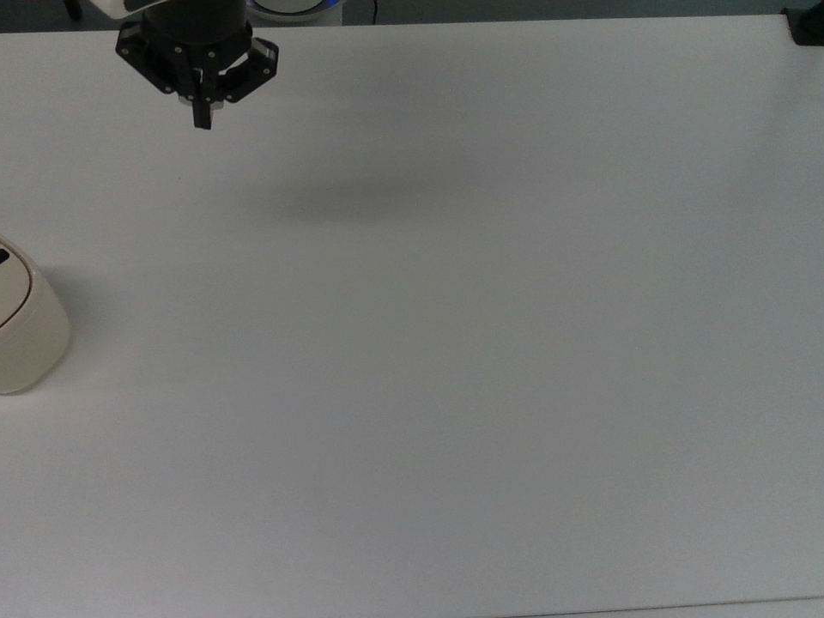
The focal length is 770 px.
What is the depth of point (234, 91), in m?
0.634
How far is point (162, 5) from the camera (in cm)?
52.9
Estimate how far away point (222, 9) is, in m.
0.536
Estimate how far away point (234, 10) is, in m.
0.545
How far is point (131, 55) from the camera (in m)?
0.603
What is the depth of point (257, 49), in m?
0.603
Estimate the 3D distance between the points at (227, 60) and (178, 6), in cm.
8.3
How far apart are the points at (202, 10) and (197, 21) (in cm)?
1.1
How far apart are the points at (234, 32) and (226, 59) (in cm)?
4.1
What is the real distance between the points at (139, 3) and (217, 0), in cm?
6.2
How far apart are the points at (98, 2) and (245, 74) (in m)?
0.165
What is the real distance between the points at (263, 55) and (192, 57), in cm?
5.6
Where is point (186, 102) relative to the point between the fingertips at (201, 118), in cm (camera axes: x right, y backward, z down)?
-0.7, 3.0, -0.6
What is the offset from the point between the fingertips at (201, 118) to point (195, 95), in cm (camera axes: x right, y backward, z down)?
0.3, 3.9, -1.0
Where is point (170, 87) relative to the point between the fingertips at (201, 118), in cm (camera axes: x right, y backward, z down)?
-1.5, 5.3, -1.2
